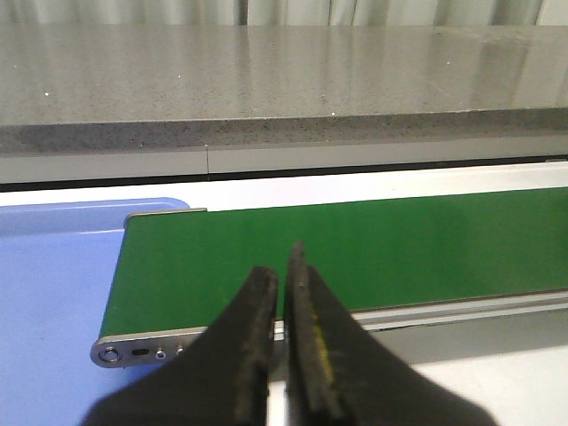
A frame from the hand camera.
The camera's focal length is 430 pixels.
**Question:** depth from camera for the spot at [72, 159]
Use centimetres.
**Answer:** 58.1

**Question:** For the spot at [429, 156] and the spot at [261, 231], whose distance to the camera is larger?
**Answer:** spot at [429, 156]

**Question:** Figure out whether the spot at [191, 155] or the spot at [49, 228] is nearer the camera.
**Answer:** spot at [49, 228]

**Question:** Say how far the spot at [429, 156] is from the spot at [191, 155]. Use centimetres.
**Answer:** 35.8

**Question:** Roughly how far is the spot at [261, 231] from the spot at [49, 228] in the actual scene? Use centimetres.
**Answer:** 26.0

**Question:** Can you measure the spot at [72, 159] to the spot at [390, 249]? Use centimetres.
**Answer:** 43.1

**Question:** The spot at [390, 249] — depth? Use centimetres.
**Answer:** 39.3

